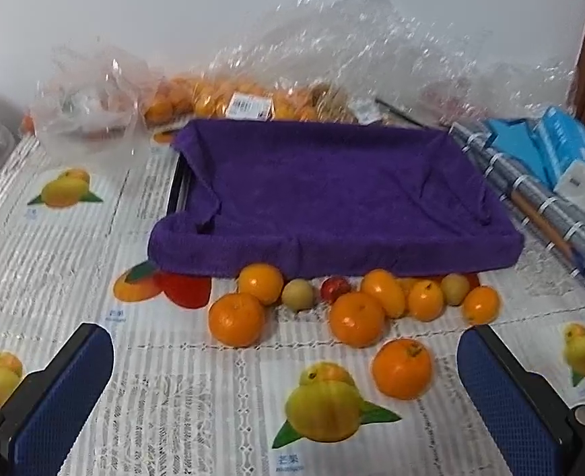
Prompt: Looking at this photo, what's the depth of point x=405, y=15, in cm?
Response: It's roughly 55.7cm from the lens.

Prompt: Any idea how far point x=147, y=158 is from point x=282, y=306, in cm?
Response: 25.8cm

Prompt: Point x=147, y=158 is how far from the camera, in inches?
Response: Roughly 18.2in.

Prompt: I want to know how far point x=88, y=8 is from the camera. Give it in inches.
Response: Roughly 19.4in.

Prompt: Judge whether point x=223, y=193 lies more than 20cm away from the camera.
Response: Yep.

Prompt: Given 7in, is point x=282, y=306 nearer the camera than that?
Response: Nope.

